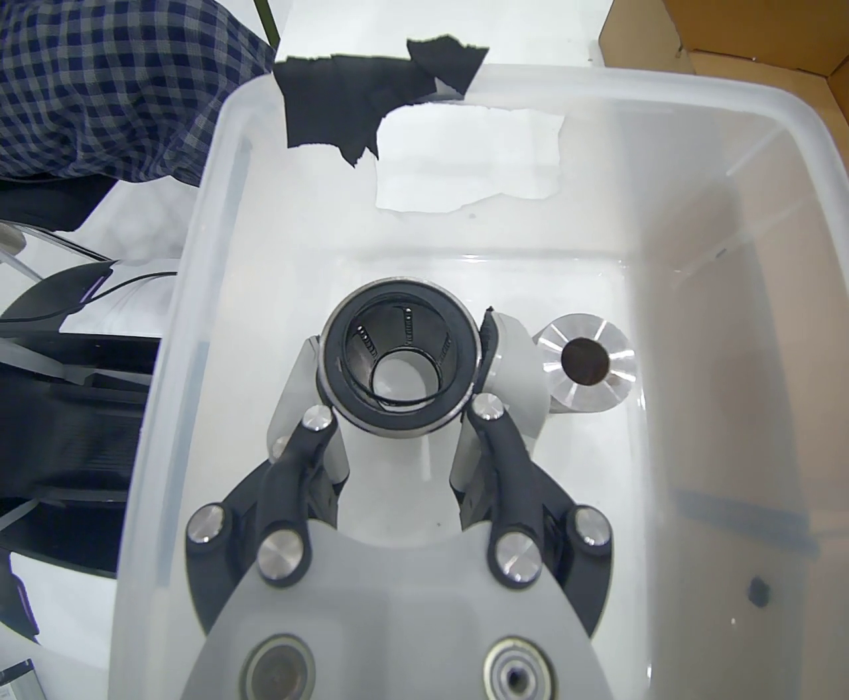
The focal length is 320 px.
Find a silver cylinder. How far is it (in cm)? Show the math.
Location: (587, 358)
Endpoints: (577, 314), (599, 411)
Span in the image = √((599 − 577)² + (411 − 314)²) = 99 px
Physical span ≈ 3.8 cm
Depth = focal length × physical span / span in the image = 320 × 3.8 / 99 = 12.3 cm
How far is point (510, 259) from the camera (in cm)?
18.3
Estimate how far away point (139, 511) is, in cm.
7.5
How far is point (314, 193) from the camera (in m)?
0.143
